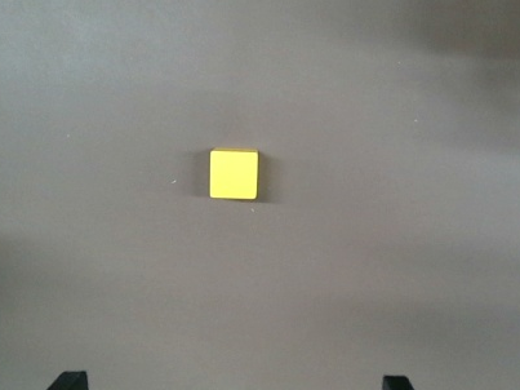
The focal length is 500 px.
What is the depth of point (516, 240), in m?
0.590
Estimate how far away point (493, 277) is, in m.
0.599
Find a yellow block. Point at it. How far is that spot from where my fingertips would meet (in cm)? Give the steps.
Where the fingertips would meet: pixel (240, 388), depth: about 16.4 cm
Yellow block: pixel (234, 176), depth: about 52.7 cm
Forward = object depth - fingertip depth = 52.7 - 16.4 = 36.3 cm
Right of the fingertips: about -3.0 cm
Down from the fingertips: about -9.1 cm
Distance = sqrt(forward^2 + right^2 + down^2) = sqrt(36.3^2 + (-3.0)^2 + (-9.1)^2) = 37.5 cm
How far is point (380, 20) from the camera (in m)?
0.545
